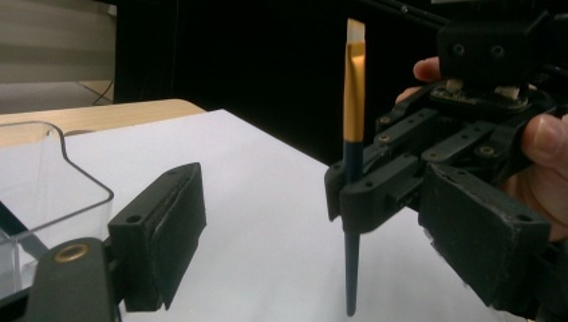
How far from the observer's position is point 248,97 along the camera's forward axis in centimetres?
130.6

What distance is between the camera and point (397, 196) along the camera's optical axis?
12.0cm

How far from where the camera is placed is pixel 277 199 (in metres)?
0.359

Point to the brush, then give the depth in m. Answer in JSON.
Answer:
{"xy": [352, 134], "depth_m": 0.111}

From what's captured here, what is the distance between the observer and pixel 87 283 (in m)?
0.052

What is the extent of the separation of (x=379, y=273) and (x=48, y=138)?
0.300 meters

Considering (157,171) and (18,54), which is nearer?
(157,171)

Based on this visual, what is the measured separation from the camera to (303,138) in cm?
125.1

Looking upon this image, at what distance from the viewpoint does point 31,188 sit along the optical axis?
0.170 m

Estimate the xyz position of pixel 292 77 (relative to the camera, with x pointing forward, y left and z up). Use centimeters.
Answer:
(119.6, -3.4, 34.6)

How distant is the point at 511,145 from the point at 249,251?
0.698ft

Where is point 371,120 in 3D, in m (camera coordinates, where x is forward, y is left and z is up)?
(1.125, -0.338, 0.159)

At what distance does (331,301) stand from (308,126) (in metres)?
1.013

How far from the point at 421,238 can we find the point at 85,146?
43.2 cm

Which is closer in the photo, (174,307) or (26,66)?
(174,307)

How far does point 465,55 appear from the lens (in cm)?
15.9

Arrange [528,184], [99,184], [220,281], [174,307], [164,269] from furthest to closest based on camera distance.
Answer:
[220,281] > [174,307] > [528,184] > [99,184] > [164,269]

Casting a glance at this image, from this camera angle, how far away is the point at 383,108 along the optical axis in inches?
43.16
